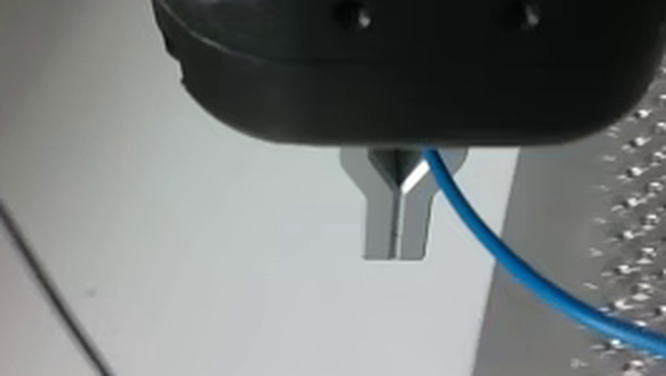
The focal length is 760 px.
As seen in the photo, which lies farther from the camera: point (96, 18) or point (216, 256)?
Point (96, 18) is more distant.
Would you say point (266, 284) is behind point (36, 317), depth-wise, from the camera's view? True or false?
false
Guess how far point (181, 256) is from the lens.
Somewhere near 1.183 m.
